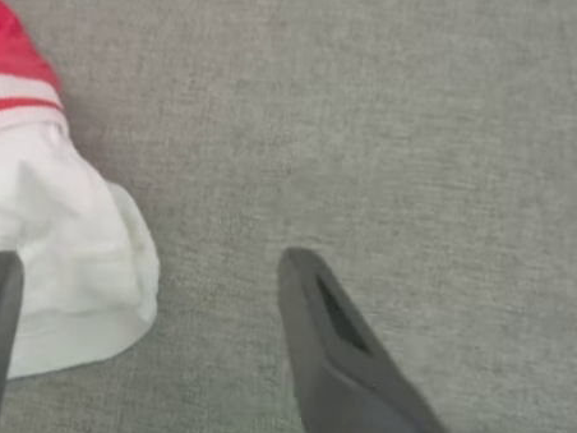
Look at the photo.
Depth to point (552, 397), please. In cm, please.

approx. 18.2 centimeters

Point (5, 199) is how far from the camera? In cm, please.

approx. 12.4 centimeters

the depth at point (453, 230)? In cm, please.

approx. 19.4 centimeters

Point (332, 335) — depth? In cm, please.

approx. 9.4 centimeters

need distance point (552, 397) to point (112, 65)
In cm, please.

approx. 15.5 centimeters

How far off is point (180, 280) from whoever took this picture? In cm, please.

approx. 17.9 centimeters

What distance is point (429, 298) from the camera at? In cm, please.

approx. 18.6 centimeters

